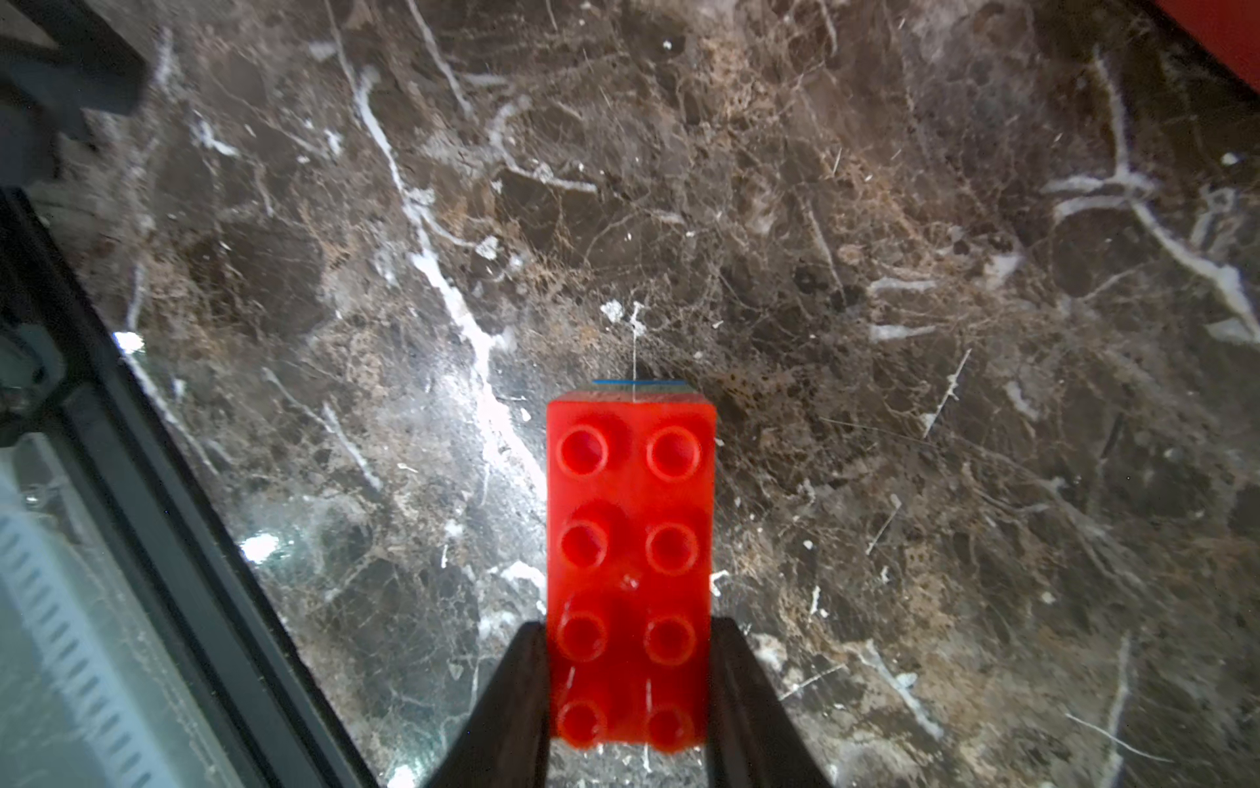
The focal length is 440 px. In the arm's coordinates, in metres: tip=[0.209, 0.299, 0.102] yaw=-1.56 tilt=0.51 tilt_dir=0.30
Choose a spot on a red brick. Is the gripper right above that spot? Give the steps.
Red brick: at (630, 532)
Spot straight below the gripper: (631, 643)
Error right in the picture ≈ 0.001 m
Error up in the picture ≈ 0.026 m
Picture right, in the arm's axes = (cos(yaw), sin(yaw)) = (cos(-1.56), sin(-1.56)) = (0.011, -1.000)
Picture up, in the arm's axes = (-sin(yaw), cos(yaw)) = (1.000, 0.011)
Move = error right × picture right + error up × picture up = 0.001 × (0.011, -1.000) + 0.026 × (1.000, 0.011) = (0.026, -0.001) m
New position = tip + move = (0.209, 0.299) + (0.026, -0.001) = (0.235, 0.298) m
Distance to move = √(0.026² + (-0.001)²) = 0.026 m
Lined up (within 0.02 m)? 0.026 ≥ 0.02, so no
